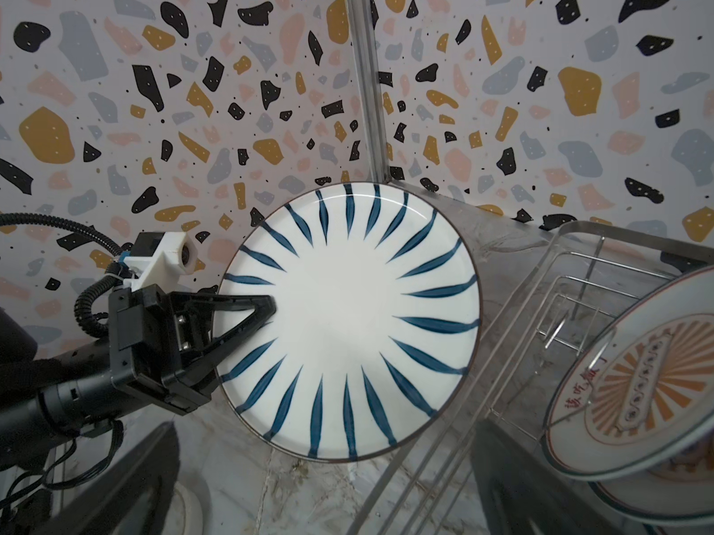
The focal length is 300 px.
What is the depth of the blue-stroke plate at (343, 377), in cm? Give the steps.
Actual span: about 20.0 cm
Edges: (346, 461), (352, 183)
Span in pixels = sqrt((352 - 346)^2 + (461 - 183)^2) = 278 px
Depth = focal length * actual span / span in pixels = 300 * 20.0 / 278 = 21.6 cm
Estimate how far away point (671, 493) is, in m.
0.162
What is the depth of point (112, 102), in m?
0.434
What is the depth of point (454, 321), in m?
0.196
